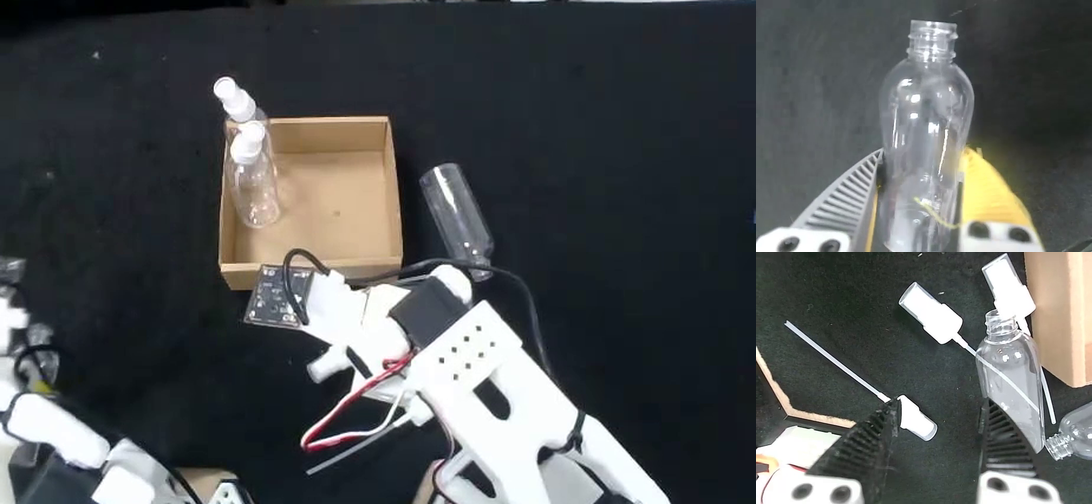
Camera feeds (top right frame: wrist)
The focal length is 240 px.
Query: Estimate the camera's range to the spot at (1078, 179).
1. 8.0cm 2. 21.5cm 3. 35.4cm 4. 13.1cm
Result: 4.
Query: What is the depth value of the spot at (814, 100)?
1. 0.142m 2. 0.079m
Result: 1.
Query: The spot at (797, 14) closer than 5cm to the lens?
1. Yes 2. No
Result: 2.
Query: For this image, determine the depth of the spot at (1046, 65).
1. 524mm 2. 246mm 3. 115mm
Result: 3.
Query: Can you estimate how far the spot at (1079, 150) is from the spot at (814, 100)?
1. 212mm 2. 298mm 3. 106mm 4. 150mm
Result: 4.
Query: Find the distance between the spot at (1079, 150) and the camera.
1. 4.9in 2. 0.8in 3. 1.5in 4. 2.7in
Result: 1.
